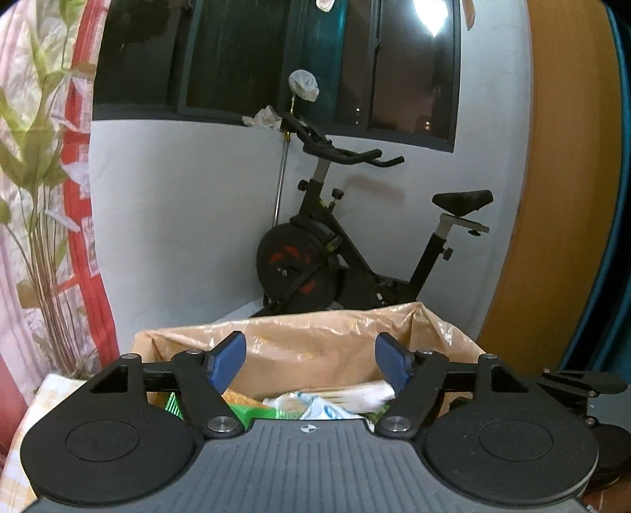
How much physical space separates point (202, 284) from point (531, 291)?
1.30 metres

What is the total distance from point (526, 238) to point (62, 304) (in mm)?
1121

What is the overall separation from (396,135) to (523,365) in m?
1.18

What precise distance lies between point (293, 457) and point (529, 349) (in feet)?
3.09

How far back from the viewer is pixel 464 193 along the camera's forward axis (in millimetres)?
931

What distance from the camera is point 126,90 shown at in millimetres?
862

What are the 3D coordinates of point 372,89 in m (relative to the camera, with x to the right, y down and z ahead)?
(0.349, -0.969, 1.372)

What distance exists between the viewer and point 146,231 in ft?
3.28

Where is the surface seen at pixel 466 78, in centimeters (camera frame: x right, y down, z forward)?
(72.9, -87.3, 100.6)

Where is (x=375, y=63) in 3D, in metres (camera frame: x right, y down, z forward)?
(0.371, -1.119, 1.307)

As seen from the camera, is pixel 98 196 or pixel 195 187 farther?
pixel 195 187

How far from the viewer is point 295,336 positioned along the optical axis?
0.914ft

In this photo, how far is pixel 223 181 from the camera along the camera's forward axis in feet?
4.21

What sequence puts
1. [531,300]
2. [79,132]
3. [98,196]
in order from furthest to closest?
1. [98,196]
2. [531,300]
3. [79,132]

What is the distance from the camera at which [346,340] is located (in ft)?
0.97

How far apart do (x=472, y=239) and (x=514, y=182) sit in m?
0.34

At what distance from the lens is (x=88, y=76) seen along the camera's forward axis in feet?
1.34

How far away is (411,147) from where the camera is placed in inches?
49.16

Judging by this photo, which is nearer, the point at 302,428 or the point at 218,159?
the point at 302,428

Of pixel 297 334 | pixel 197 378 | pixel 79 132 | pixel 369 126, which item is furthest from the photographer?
pixel 369 126

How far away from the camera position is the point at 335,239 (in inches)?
50.17

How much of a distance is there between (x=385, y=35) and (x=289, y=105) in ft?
2.35
